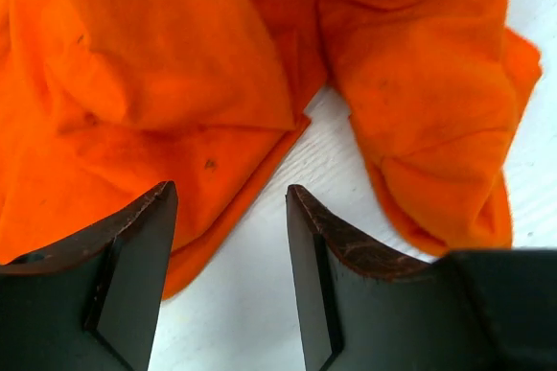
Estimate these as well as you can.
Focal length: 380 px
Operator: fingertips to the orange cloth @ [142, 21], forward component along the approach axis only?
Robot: 56 mm
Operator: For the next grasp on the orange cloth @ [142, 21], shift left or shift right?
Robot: Left
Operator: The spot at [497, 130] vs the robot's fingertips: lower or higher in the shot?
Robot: Higher
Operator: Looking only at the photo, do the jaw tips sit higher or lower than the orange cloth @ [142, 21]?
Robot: Lower
